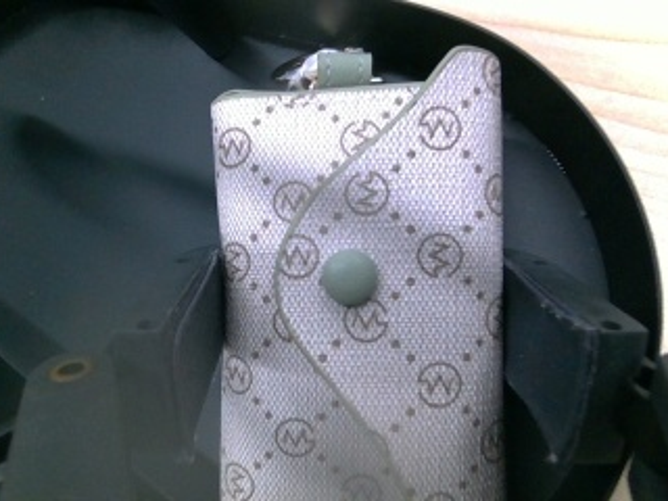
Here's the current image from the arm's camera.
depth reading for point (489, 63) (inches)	3.3
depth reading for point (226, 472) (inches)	3.7
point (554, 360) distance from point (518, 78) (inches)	2.1
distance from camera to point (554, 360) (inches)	2.9
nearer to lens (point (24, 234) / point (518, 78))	point (518, 78)
